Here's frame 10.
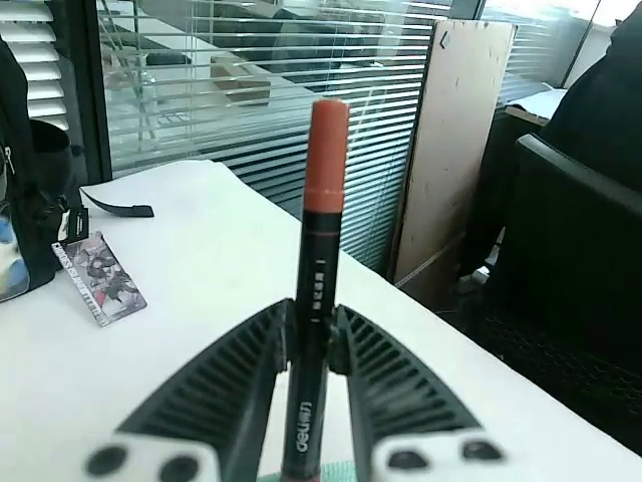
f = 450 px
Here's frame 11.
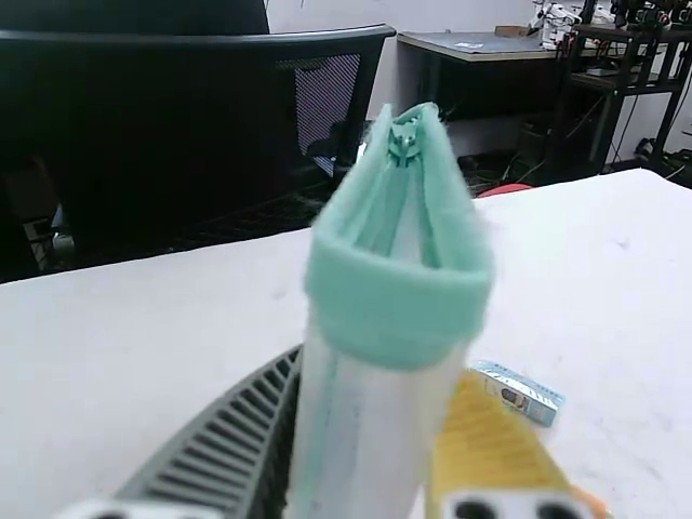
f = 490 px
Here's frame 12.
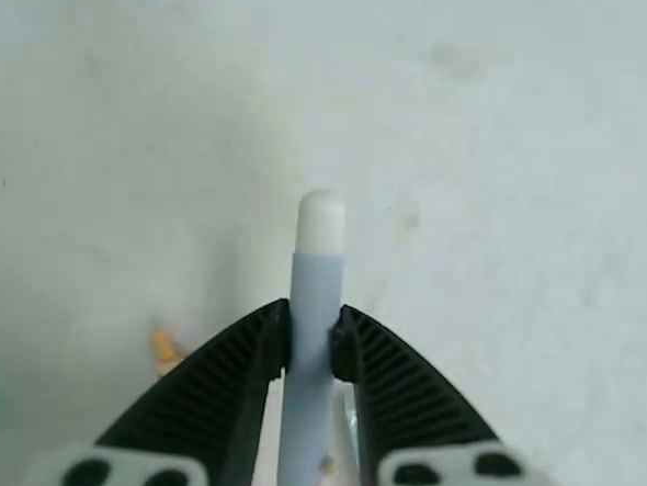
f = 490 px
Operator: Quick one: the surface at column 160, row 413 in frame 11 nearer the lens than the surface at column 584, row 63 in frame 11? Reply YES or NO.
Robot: YES
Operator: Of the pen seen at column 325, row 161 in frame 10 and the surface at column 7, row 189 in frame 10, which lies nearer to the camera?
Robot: The pen seen at column 325, row 161 in frame 10
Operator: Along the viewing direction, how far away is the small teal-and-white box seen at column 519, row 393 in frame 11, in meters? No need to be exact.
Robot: 0.31m
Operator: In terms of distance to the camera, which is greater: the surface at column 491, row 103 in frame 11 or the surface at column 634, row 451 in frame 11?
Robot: The surface at column 491, row 103 in frame 11
